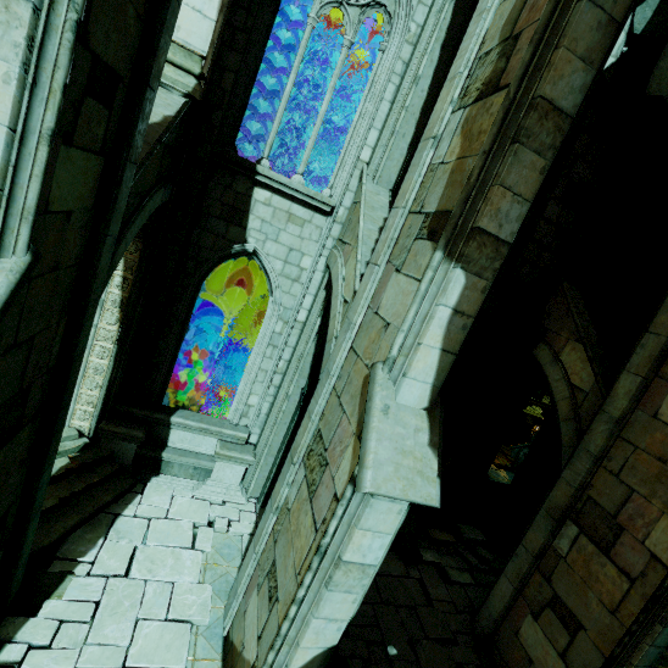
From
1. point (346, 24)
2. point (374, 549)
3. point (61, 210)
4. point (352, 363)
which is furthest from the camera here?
point (346, 24)

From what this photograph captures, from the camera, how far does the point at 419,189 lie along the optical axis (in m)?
5.18

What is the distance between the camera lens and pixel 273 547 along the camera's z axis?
6.11m

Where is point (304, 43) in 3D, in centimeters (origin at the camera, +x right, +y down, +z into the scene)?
(-59, -603, 814)

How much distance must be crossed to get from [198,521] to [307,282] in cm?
598

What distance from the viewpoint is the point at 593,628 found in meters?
6.73

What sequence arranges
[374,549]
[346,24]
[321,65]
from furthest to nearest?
[321,65] > [346,24] > [374,549]

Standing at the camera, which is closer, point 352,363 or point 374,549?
point 374,549

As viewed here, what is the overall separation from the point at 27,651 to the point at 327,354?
606 cm

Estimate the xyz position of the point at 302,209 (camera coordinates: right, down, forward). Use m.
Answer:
(-0.68, -2.85, 8.93)

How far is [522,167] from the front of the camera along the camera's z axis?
3.69 m

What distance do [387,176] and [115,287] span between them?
241 inches

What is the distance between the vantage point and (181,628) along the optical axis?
22.0 ft

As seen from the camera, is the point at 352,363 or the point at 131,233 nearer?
the point at 352,363

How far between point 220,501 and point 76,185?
808 centimetres

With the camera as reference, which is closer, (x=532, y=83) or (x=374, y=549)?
(x=532, y=83)

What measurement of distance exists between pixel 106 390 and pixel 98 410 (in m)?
0.50

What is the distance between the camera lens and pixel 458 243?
12.9ft

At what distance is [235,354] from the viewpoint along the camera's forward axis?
1904 centimetres

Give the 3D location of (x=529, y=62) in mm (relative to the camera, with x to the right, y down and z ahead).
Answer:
(1843, -2543, 3573)

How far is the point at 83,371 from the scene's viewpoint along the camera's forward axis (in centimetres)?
855

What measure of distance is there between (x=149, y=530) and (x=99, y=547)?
3.07 ft

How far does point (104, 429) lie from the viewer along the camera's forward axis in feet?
29.2
